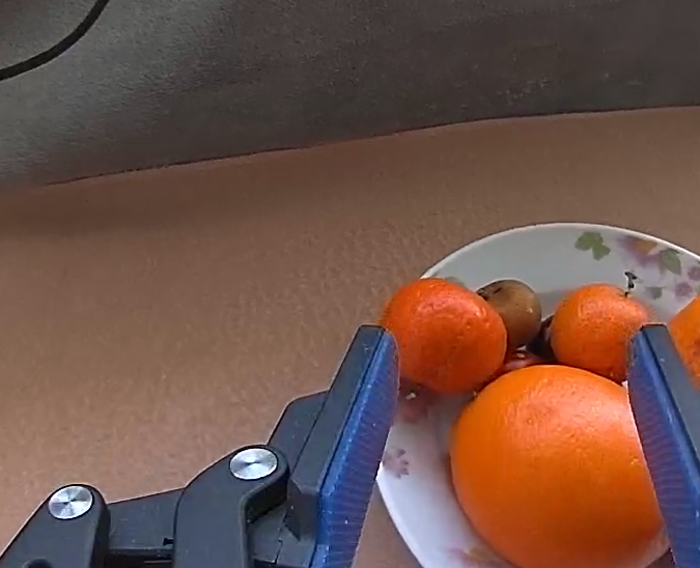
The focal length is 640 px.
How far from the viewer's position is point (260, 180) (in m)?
0.296

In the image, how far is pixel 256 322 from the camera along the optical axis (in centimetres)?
26.0

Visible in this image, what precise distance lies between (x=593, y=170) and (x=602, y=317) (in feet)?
0.456

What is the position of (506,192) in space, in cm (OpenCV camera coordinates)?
(7.6, -4.4, 30.2)

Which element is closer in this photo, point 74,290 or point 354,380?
point 354,380

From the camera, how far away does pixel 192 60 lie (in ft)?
0.768

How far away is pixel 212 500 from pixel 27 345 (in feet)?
0.660

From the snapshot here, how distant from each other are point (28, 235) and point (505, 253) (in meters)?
0.217

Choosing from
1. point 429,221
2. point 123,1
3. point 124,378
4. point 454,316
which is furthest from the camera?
point 429,221

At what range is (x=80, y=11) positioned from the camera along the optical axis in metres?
0.217

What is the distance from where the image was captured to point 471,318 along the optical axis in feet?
0.646

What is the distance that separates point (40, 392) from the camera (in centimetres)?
23.5

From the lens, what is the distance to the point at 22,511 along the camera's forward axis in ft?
0.675

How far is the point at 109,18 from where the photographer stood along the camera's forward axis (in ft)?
0.726

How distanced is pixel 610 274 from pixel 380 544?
148mm

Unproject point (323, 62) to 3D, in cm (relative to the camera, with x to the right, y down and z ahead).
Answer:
(-1.3, -8.9, 25.2)

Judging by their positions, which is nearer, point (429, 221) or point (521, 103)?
point (429, 221)

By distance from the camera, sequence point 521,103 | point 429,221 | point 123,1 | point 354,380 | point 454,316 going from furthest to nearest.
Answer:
point 521,103 > point 429,221 > point 123,1 > point 454,316 > point 354,380

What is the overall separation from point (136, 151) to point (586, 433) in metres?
0.213

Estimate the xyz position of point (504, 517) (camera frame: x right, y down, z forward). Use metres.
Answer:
(0.040, 0.068, 0.171)

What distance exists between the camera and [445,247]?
0.285 metres

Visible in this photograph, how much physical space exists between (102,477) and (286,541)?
0.545 ft

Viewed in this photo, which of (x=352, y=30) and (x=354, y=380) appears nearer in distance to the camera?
(x=354, y=380)
